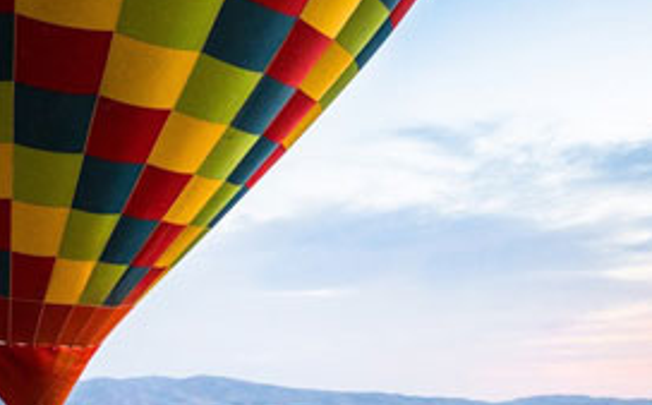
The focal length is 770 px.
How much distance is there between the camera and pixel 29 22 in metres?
9.04

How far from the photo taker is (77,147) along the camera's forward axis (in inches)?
392

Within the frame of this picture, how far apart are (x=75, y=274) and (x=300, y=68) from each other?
14.3ft

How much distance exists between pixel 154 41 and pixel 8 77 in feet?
5.84

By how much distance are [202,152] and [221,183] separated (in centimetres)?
99

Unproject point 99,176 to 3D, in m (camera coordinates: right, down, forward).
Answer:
(-3.02, -0.33, 10.31)

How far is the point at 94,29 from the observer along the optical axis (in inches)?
365

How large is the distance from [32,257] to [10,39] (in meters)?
3.01

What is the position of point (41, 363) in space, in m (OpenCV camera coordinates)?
(-4.24, 2.41, 11.29)

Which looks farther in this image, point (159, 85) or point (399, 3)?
point (399, 3)

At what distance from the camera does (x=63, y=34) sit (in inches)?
362

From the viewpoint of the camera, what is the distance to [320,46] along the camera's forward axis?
11168mm

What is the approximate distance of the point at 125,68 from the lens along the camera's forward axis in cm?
959

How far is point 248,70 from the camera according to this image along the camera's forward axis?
10.5 metres

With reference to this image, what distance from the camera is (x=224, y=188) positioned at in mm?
12072

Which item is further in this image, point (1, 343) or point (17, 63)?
point (1, 343)

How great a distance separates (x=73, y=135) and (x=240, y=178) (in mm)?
3179

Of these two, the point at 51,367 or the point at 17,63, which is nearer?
the point at 17,63

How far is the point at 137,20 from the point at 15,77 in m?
1.62

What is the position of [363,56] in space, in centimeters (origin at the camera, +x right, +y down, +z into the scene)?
(60, -235, 1281)

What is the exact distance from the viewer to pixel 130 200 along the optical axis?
35.3 ft
